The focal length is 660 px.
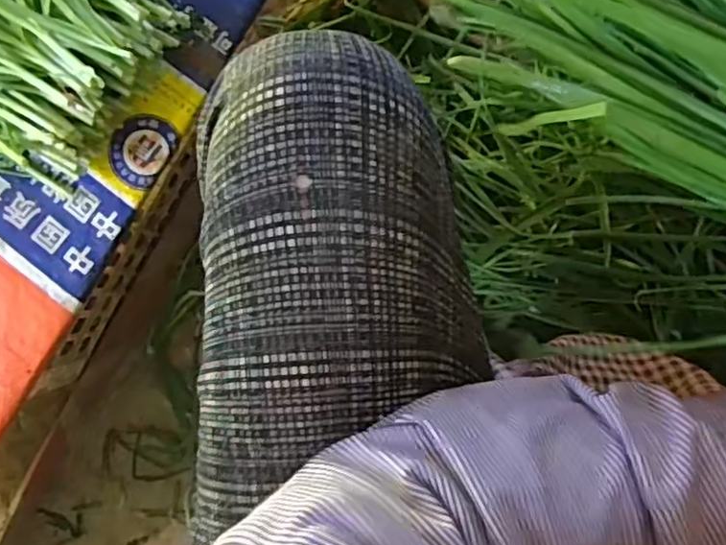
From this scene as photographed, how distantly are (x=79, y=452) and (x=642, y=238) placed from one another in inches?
23.36

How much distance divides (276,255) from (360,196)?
1.63 inches

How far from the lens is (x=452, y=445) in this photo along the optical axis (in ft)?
0.85

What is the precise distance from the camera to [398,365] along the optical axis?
28.4cm

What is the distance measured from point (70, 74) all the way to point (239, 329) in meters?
0.24

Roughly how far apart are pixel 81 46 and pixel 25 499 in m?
0.49

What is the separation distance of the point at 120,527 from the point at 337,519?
1.879 feet

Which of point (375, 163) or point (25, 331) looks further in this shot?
point (25, 331)

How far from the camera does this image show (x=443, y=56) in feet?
2.22

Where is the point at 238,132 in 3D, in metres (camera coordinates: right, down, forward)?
(-0.051, -0.057, 0.261)

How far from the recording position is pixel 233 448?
0.943ft

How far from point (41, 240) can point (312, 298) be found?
305 millimetres

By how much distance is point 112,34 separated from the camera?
0.40 meters

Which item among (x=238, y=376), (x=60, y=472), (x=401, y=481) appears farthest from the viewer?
(x=60, y=472)

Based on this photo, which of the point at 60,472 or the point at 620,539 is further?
the point at 60,472

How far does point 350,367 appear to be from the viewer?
0.899 feet

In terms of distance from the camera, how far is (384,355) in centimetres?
27.8

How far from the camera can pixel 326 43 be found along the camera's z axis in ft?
0.88

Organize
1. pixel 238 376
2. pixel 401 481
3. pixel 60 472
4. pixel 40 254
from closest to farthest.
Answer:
1. pixel 401 481
2. pixel 238 376
3. pixel 40 254
4. pixel 60 472

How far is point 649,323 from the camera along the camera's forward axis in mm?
541

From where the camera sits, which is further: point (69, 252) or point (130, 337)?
point (130, 337)

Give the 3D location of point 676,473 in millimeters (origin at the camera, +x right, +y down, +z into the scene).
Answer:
(116, 74, 265)

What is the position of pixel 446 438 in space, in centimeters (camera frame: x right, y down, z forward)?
(3.1, 6.2, 26.0)
